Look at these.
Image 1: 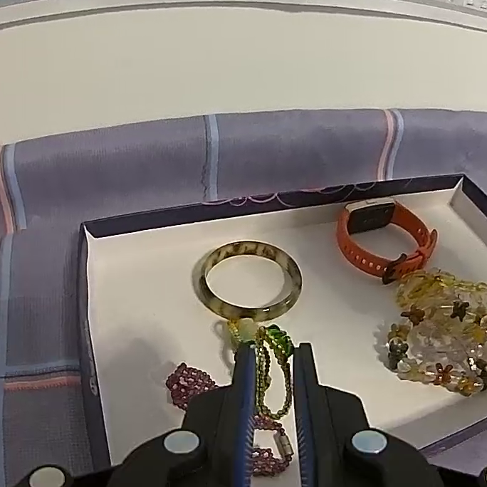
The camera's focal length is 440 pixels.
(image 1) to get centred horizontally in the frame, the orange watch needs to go left.
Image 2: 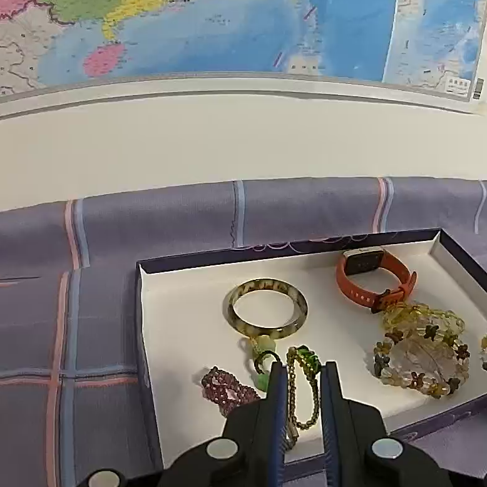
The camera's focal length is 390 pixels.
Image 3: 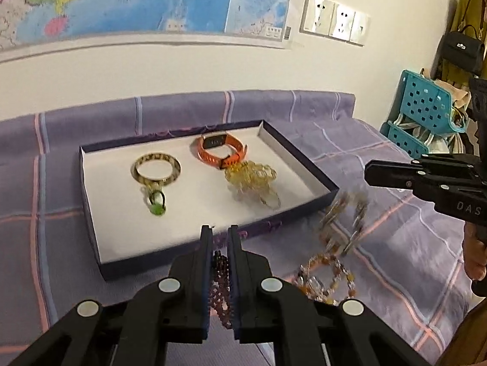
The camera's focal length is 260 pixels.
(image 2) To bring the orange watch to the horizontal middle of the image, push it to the left.
